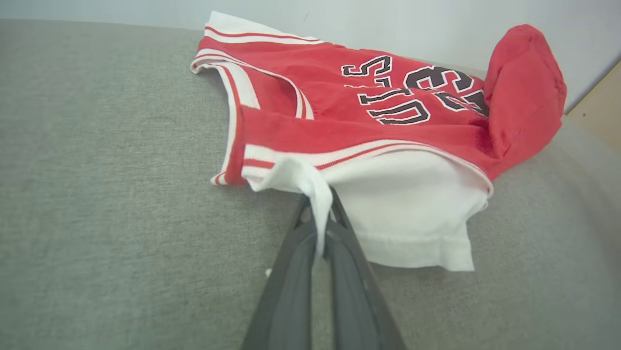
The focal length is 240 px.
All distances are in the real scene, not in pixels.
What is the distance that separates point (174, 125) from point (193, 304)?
114 millimetres

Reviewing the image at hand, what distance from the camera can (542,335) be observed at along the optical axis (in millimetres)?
128

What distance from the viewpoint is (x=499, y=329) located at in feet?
0.412

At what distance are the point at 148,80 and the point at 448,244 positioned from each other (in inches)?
9.48

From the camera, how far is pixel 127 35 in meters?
0.250

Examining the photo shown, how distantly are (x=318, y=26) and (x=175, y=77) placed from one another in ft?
1.432

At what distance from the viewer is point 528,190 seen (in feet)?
0.682

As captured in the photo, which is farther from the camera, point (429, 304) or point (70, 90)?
point (70, 90)

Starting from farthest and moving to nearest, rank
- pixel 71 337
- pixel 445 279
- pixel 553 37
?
1. pixel 553 37
2. pixel 445 279
3. pixel 71 337

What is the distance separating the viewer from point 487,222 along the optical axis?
170 millimetres

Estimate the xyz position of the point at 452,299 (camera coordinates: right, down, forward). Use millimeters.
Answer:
(80, 74, 130)

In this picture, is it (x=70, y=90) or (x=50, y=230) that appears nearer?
(x=50, y=230)

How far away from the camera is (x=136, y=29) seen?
26.6cm

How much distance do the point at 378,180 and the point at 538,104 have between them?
0.221 metres

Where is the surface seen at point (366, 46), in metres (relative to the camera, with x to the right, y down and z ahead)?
(0.144, -0.307, 0.595)

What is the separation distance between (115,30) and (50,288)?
286 millimetres

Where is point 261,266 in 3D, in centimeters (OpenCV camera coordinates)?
(-2.3, 4.8, 11.6)

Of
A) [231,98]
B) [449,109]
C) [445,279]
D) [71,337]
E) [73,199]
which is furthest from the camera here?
[449,109]

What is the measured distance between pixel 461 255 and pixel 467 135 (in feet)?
0.366

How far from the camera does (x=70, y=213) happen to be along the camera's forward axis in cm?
11.1

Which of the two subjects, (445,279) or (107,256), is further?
(445,279)

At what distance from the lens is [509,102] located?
215mm

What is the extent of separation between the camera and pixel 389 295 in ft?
0.404
